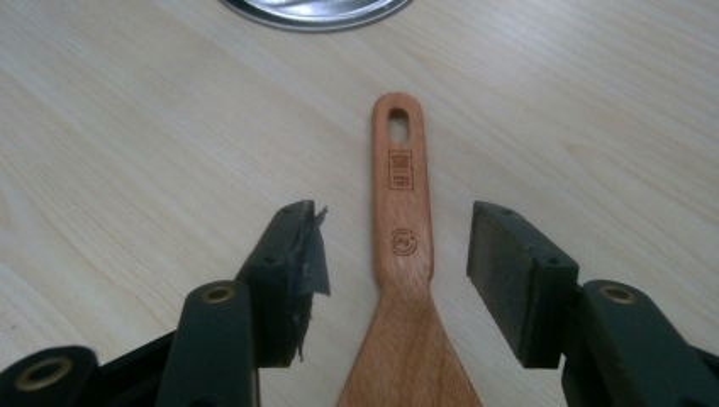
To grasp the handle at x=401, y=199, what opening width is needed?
2.4 centimetres

